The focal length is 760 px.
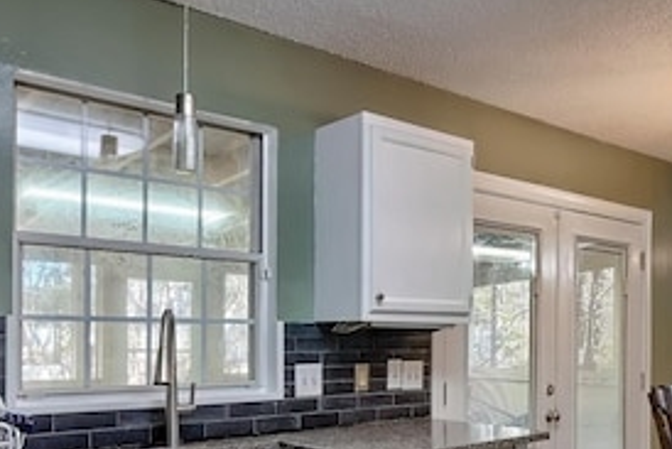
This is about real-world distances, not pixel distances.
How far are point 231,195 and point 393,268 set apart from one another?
0.68 metres

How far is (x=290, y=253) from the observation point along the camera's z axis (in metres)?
2.95

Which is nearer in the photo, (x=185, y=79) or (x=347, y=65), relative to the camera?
(x=185, y=79)

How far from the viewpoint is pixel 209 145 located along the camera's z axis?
9.56ft

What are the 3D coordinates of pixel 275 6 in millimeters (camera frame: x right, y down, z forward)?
(-207, -748, 2783)

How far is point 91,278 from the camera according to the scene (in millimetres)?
2565

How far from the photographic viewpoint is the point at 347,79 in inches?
129

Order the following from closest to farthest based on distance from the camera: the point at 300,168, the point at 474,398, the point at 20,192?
the point at 20,192, the point at 300,168, the point at 474,398

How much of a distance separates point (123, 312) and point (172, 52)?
0.92 metres

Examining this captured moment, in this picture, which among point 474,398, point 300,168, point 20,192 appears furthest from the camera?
point 474,398

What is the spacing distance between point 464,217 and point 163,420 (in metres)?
1.43

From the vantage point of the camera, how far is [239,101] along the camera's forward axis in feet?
9.51

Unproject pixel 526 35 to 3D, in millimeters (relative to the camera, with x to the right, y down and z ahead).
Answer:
(728, -705, 2997)

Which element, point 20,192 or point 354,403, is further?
point 354,403

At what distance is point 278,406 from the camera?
9.32 feet

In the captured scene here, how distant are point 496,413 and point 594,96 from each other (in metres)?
1.62

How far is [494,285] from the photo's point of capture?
12.8ft

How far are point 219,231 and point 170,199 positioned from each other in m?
0.22

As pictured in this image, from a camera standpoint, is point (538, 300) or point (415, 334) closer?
point (415, 334)

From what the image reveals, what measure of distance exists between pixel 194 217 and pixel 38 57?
73cm

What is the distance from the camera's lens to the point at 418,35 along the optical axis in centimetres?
303

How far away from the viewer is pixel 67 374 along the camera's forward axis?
2474 millimetres

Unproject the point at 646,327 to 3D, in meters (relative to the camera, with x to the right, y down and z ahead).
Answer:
(1.88, 0.63, 4.50)
